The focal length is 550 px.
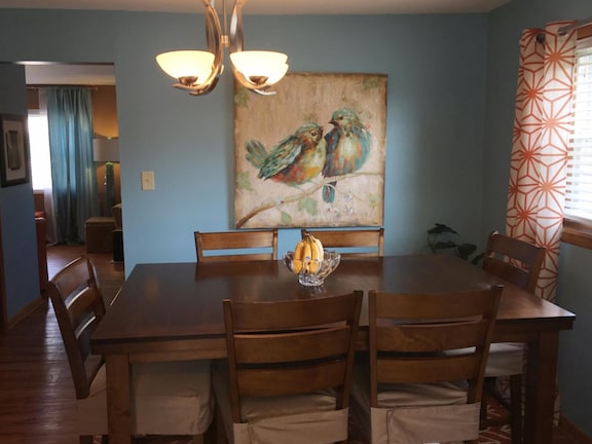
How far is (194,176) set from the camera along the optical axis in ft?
11.6

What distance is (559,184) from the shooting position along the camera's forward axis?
106 inches

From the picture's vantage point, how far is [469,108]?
143 inches

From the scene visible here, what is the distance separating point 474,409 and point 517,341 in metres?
0.29

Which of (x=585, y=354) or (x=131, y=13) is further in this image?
(x=131, y=13)

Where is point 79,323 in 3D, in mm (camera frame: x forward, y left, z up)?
(1998, 792, -370)

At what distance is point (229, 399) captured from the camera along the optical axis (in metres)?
1.84

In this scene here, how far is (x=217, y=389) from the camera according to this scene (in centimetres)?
201

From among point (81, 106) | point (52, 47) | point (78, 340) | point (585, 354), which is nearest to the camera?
point (78, 340)

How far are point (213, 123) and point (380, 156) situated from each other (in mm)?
1108

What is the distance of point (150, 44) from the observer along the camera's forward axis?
3.38 metres

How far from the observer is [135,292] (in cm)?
219

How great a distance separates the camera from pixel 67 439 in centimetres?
266

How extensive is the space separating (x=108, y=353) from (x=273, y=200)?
6.44ft

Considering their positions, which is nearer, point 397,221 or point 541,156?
point 541,156

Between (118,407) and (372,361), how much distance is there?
845 millimetres

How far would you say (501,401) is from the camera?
2.35 m

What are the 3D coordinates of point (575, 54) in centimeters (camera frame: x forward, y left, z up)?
(261, -134, 80)

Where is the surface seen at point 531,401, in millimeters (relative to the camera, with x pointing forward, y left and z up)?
(2020, -870, -661)

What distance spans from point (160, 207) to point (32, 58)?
119cm

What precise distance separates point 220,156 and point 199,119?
267 mm

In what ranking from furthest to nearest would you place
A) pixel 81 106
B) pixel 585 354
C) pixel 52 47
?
1. pixel 81 106
2. pixel 52 47
3. pixel 585 354

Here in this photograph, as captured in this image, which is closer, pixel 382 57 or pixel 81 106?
pixel 382 57
